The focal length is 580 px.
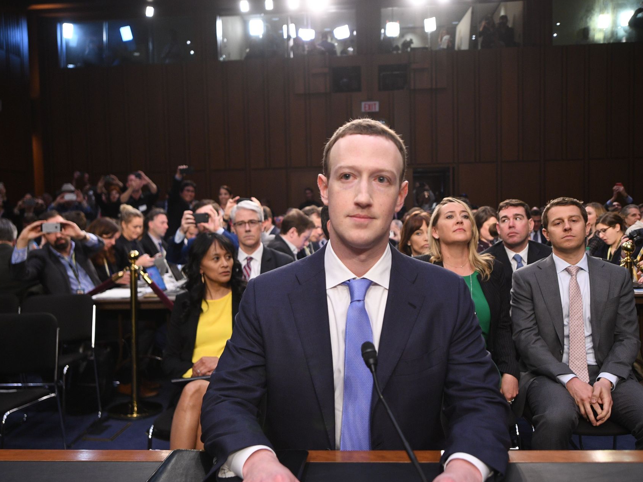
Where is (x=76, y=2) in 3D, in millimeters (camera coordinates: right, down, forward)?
(-5313, -5186, 12732)

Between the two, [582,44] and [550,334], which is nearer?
[550,334]

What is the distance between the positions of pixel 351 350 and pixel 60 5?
14.1 meters

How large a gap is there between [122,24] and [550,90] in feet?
31.1

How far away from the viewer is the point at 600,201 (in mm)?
12149

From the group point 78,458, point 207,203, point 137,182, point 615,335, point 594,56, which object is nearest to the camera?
point 78,458

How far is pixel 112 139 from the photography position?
13114 mm

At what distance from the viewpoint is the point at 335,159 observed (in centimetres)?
131

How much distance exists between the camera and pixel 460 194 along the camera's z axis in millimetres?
12306

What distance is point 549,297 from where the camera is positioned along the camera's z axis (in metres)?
2.77

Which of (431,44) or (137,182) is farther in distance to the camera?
(431,44)

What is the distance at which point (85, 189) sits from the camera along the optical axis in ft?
33.2

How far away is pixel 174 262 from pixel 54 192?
352 inches

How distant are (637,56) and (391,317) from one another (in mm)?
13088

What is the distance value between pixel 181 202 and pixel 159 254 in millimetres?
2976

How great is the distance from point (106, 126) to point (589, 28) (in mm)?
10700

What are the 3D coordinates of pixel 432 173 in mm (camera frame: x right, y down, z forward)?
(2446, -1486, 12750)

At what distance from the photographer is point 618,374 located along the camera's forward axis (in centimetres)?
255

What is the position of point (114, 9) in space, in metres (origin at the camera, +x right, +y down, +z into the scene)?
(-4.57, -5.11, 12.92)

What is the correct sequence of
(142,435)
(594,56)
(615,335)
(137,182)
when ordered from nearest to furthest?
(615,335)
(142,435)
(137,182)
(594,56)

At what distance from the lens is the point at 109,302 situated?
15.0 ft

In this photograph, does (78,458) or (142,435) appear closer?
(78,458)

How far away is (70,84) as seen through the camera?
13129 mm
